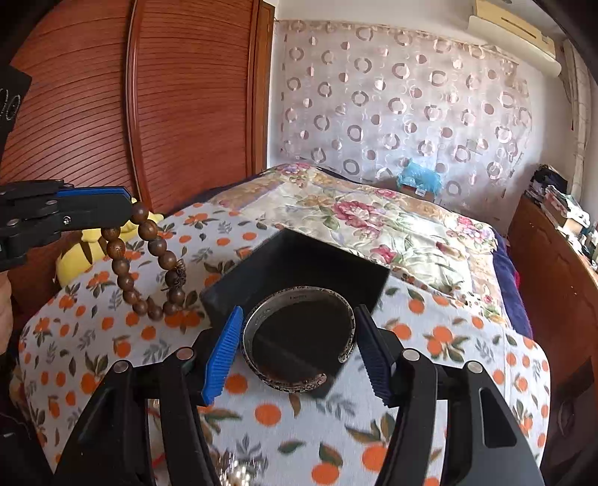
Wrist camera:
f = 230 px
### Find the depth of the point at (154, 286).
0.255 m

### Which of the two, the point at (208, 125) or the point at (373, 180), is further from the camera?
the point at (373, 180)

### Does the point at (345, 268) lie beyond 0.12 m of the camera? Yes or no?
yes

### Quick check: how far is the point at (327, 409) from the point at (154, 286)?
0.247 m

### what is distance of the point at (327, 409) to the camera
0.159 m

### What depth does the camera see the point at (458, 223) at?
1.041 m

### Checking: how far is the point at (481, 361) from my camera right now?
0.176 m

### Between the point at (481, 361) and the point at (458, 223), what's the distance?
1.136 m

